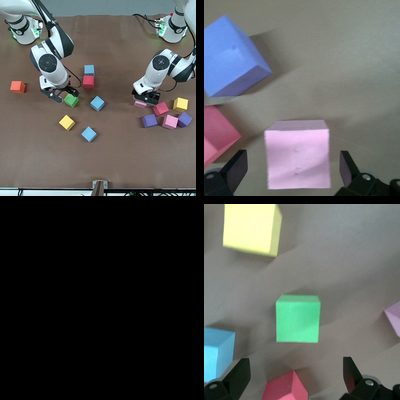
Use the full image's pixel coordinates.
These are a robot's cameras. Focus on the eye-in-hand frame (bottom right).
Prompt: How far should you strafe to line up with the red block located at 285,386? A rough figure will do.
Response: Left: 24 millimeters.

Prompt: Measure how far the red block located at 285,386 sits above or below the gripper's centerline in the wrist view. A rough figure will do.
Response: Down: 95 millimeters.

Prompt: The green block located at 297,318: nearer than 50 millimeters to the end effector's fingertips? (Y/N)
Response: N.

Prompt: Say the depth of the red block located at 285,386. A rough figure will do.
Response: 268 millimeters.

